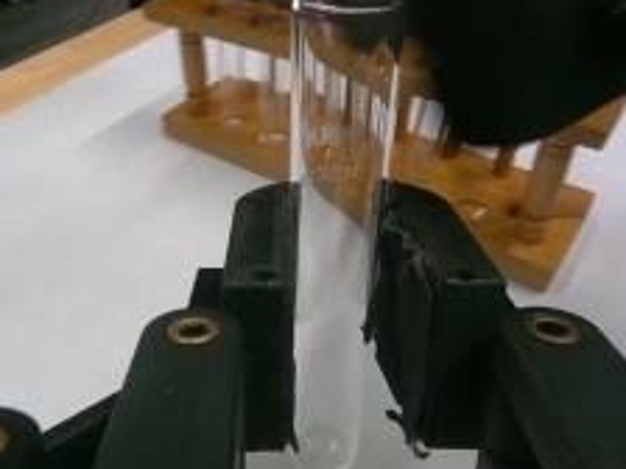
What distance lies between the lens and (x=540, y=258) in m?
0.279

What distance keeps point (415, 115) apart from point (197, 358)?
1.118ft

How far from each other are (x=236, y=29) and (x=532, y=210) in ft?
0.542

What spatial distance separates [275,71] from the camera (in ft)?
1.191

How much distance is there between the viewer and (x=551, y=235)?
28.9cm

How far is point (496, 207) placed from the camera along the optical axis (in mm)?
303

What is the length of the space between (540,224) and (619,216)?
2.74 inches

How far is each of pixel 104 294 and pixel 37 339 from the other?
0.035 m

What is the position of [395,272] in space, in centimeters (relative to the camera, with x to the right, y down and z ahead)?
(1.1, 0.5, 8.5)

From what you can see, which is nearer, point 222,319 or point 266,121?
point 222,319

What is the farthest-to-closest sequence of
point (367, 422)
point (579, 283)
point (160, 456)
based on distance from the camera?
point (579, 283) → point (367, 422) → point (160, 456)

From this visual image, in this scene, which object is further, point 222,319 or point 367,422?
point 367,422

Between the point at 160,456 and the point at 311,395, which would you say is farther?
the point at 311,395

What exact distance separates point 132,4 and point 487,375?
61.52 inches

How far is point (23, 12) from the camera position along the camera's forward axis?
6.958ft

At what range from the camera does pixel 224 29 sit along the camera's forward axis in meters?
0.301

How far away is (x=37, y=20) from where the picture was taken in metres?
2.066

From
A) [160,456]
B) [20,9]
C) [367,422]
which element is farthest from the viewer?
[20,9]

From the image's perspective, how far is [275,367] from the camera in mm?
80

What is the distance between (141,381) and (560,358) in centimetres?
4.5

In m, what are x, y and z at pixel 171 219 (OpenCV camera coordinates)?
(-0.075, -0.008, 0.318)

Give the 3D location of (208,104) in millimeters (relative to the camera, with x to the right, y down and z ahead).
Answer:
(-65, -80, 368)

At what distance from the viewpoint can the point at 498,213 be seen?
0.987 feet
